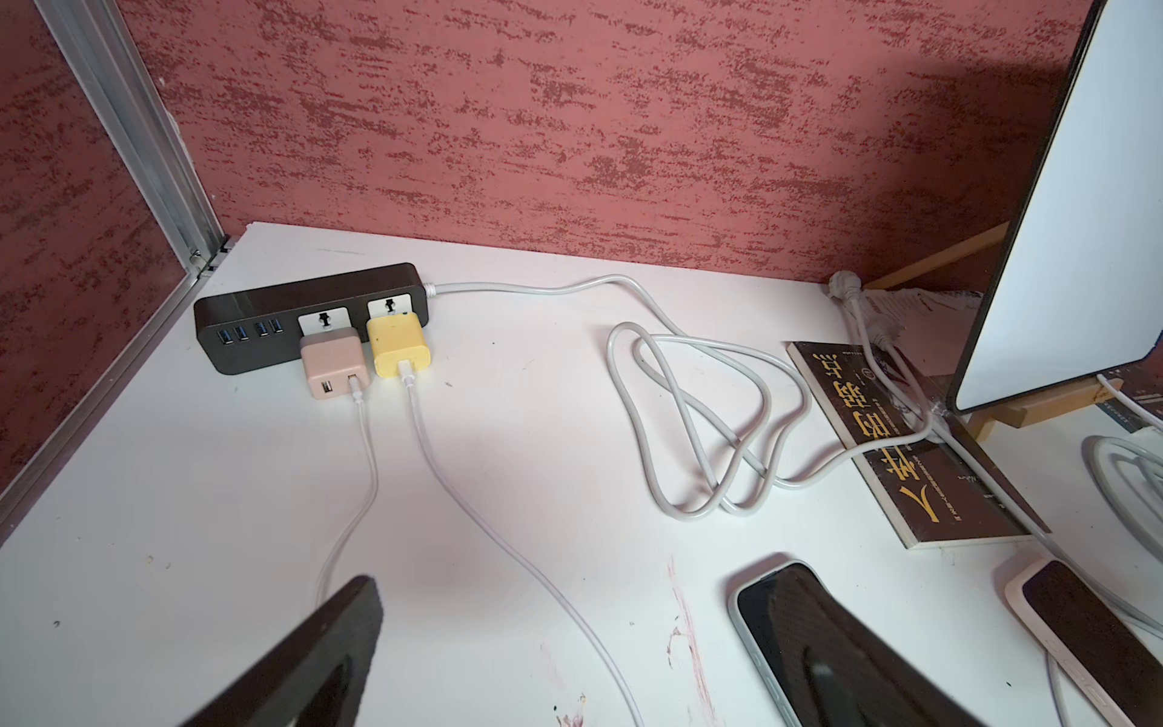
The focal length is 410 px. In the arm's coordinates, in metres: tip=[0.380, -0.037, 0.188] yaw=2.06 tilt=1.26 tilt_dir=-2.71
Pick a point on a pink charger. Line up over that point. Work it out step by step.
Pink charger: pixel (330, 366)
Going straight down, the gripper lands at: (515, 706)
Gap right in the image ≈ -0.160 m
Gap up in the image ≈ 0.180 m
Image right, in the arm's axes = (cos(yaw), sin(yaw)) = (cos(2.06), sin(2.06)) = (-0.470, 0.883)
Image up, in the arm's axes = (-sin(yaw), cos(yaw)) = (-0.883, -0.470)
Move = gap right · image right + gap up · image up = -0.160 · (-0.470, 0.883) + 0.180 · (-0.883, -0.470) = (-0.084, -0.226) m
Goal = tip + move = (0.380, -0.037) + (-0.084, -0.226) = (0.296, -0.263) m
Length of the move = √((-0.084)² + (-0.226)²) = 0.241 m
Lined up to begin with (within 0.02 m)? 0.241 ≥ 0.02, so no
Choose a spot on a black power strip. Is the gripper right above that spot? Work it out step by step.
Black power strip: pixel (309, 315)
Going straight down, the gripper lands at: (515, 706)
Gap right in the image ≈ -0.185 m
Gap up in the image ≈ 0.212 m
Image right, in the arm's axes = (cos(yaw), sin(yaw)) = (cos(2.06), sin(2.06)) = (-0.470, 0.883)
Image up, in the arm's axes = (-sin(yaw), cos(yaw)) = (-0.883, -0.470)
Move = gap right · image right + gap up · image up = -0.185 · (-0.470, 0.883) + 0.212 · (-0.883, -0.470) = (-0.100, -0.263) m
Goal = tip + move = (0.380, -0.037) + (-0.100, -0.263) = (0.280, -0.300) m
Length of the move = √((-0.100)² + (-0.263)²) = 0.281 m
Lined up (within 0.02 m)? 0.281 ≥ 0.02, so no
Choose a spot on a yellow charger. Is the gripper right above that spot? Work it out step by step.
Yellow charger: pixel (398, 346)
Going straight down, the gripper lands at: (515, 706)
Gap right in the image ≈ -0.119 m
Gap up in the image ≈ 0.207 m
Image right, in the arm's axes = (cos(yaw), sin(yaw)) = (cos(2.06), sin(2.06)) = (-0.470, 0.883)
Image up, in the arm's axes = (-sin(yaw), cos(yaw)) = (-0.883, -0.470)
Move = gap right · image right + gap up · image up = -0.119 · (-0.470, 0.883) + 0.207 · (-0.883, -0.470) = (-0.127, -0.202) m
Goal = tip + move = (0.380, -0.037) + (-0.127, -0.202) = (0.253, -0.239) m
Length of the move = √((-0.127)² + (-0.202)²) = 0.239 m
Lined up (within 0.02 m)? 0.239 ≥ 0.02, so no
